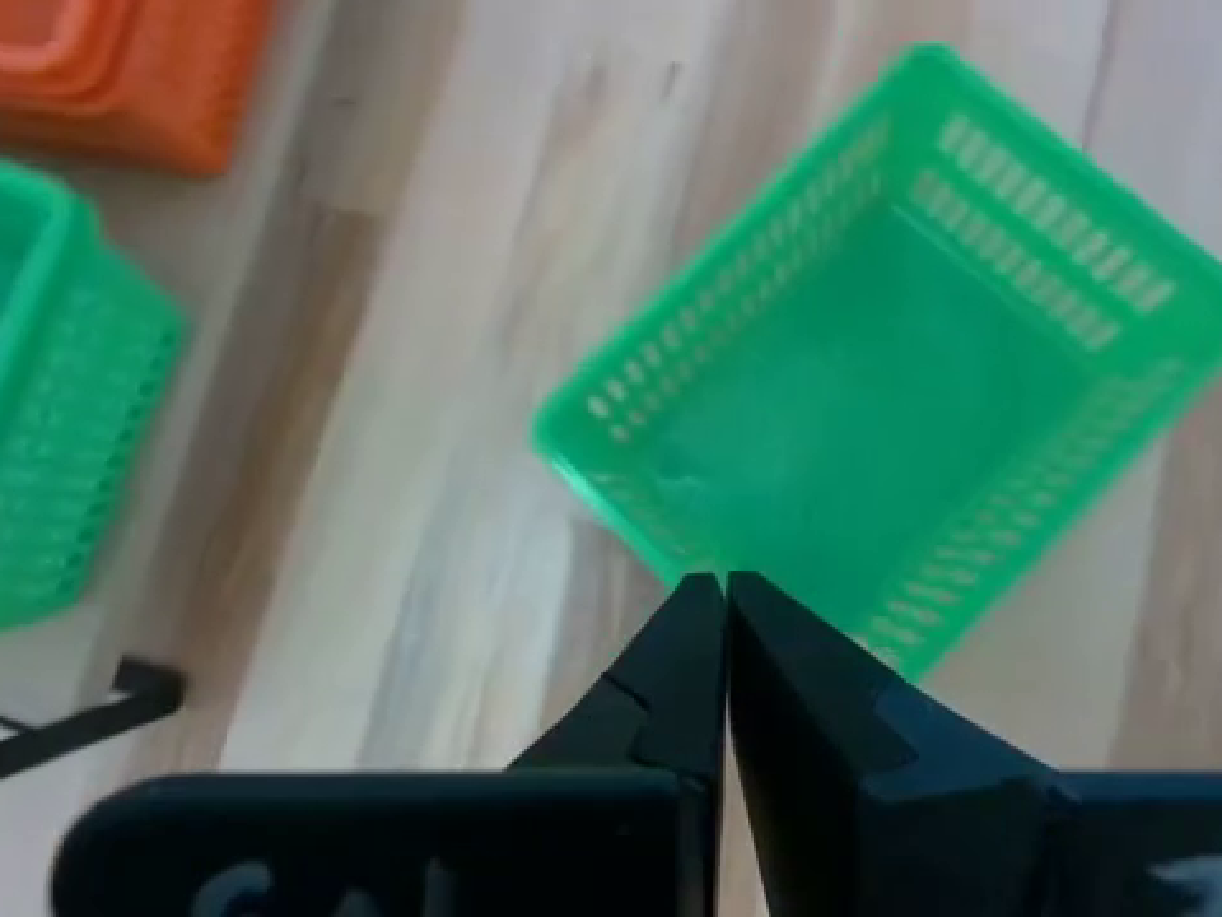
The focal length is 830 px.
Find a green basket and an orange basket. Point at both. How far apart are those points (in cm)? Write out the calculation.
Green basket: at (892, 383), depth ≈ 26.3 cm
Orange basket: at (138, 98), depth ≈ 19.2 cm
Difference across the image ≈ 20.8 cm
Depth difference = 26.3 − 19.2 = 7.1 cm
Total distance = √(difference across the image² + depth difference²) = √(20.8² + 7.1²) = 22.0 cm
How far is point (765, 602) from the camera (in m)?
0.094
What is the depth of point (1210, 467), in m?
0.250
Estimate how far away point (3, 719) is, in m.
0.229
